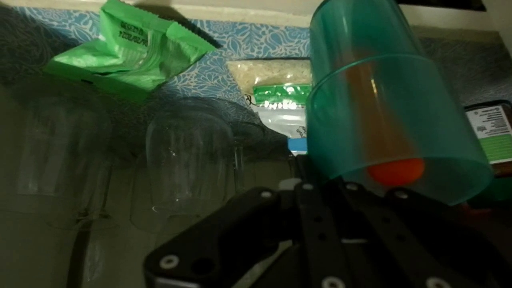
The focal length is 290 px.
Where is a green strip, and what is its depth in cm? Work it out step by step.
Position in the image: (497, 144)
Edges: (495, 136), (499, 160)
Apparent span = √((499 − 495)² + (160 − 136)²) = 24 px
True span ≈ 2.9 cm
Distance from the camera = focal length × true span ÷ apparent span = 290 × 2.9 ÷ 24 = 35.0 cm
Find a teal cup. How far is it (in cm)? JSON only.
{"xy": [392, 137], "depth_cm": 12.8}
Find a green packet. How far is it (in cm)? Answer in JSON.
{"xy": [145, 49], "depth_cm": 19.9}
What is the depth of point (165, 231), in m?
0.386
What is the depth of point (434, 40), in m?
0.254
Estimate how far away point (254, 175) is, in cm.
48.2
